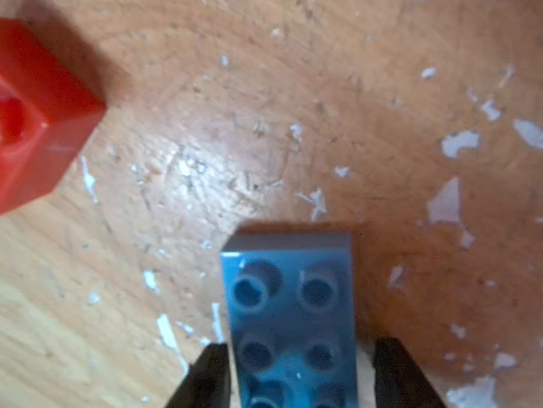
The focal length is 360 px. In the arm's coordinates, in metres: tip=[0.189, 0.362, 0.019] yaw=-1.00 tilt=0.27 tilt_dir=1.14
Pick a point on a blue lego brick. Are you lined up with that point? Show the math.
Blue lego brick: pixel (289, 294)
Where the gripper would land: (303, 360)
Offset right in the picture ~ -0.002 m
Offset up in the picture ~ 0.023 m
Picture right, in the arm's axes = (cos(yaw), sin(yaw)) = (cos(-1.00), sin(-1.00)) = (0.540, -0.841)
Picture up, in the arm's axes = (-sin(yaw), cos(yaw)) = (0.841, 0.540)
Move = offset right * picture right + offset up * picture up = -0.002 * (0.540, -0.841) + 0.023 * (0.841, 0.540) = (0.018, 0.014) m
New position = tip + move = (0.189, 0.362) + (0.018, 0.014) = (0.207, 0.376) m
Length of the move = sqrt(0.018**2 + 0.014**2) = 0.023 m
Lined up (within 0.02 m)? 0.023 >= 0.02, so no
